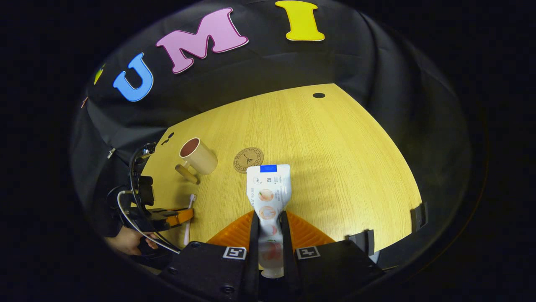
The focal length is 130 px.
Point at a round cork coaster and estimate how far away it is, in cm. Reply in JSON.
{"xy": [250, 156], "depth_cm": 37.8}
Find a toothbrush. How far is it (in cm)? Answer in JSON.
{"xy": [192, 196], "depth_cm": 32.2}
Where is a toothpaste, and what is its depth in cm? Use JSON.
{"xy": [269, 177], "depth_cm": 13.7}
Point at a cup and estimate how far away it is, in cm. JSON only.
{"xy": [198, 156], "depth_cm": 32.0}
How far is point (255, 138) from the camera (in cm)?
42.5
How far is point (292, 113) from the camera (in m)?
0.462
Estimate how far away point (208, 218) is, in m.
0.274
